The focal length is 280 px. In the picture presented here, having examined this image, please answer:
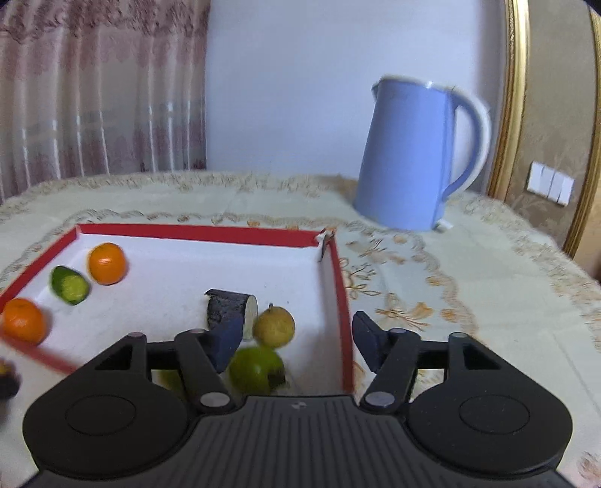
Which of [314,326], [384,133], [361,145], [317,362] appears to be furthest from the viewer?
[361,145]

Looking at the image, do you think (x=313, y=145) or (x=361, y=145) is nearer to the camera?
(x=361, y=145)

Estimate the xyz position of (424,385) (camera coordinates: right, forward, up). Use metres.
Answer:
(0.091, 0.171, -0.098)

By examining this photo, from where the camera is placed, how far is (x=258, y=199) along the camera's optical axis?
468 millimetres

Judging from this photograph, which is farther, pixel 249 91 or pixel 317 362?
pixel 249 91

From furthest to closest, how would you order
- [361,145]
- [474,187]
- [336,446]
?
1. [361,145]
2. [474,187]
3. [336,446]

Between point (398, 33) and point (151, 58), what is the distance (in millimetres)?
972

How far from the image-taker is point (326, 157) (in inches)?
41.40

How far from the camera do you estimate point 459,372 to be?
62 millimetres

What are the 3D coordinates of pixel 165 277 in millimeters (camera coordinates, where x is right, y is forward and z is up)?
(-132, 258, -28)

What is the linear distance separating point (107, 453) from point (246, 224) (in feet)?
1.159

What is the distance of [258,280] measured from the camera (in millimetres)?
269

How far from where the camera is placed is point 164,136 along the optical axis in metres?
1.086

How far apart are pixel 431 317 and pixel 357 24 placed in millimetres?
1009

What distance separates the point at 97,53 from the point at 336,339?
113.5 centimetres

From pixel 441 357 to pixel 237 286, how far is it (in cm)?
20.6

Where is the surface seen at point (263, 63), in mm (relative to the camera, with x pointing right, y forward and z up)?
(-142, 963, 765)

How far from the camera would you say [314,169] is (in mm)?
1096

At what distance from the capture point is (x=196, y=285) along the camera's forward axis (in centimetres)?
25.5

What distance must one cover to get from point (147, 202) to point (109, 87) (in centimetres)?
72.5

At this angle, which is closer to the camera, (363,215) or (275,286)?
(275,286)

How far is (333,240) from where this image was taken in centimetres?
27.6

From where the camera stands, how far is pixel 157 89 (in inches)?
37.59
